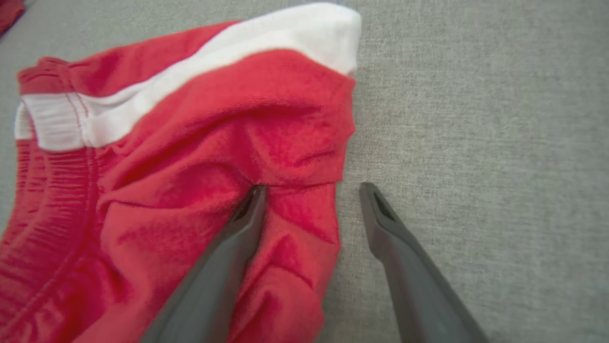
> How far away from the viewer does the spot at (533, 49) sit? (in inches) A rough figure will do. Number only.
4
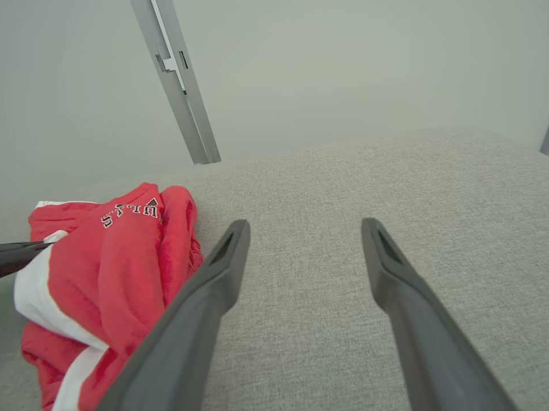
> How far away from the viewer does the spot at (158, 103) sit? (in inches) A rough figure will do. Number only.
27
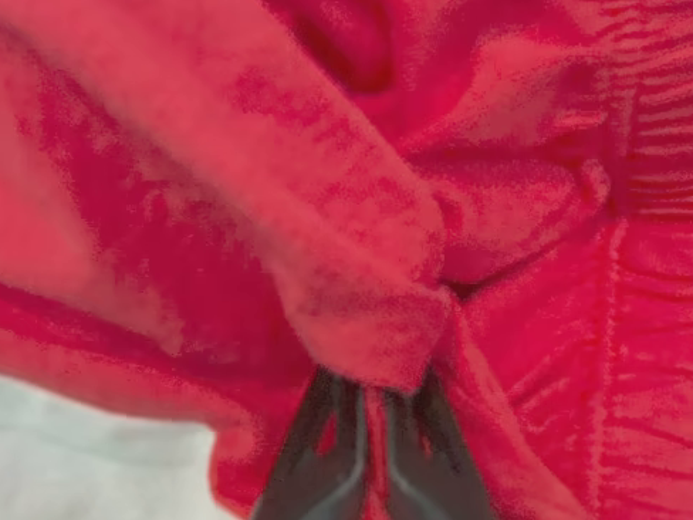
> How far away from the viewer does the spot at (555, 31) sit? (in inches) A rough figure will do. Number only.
4
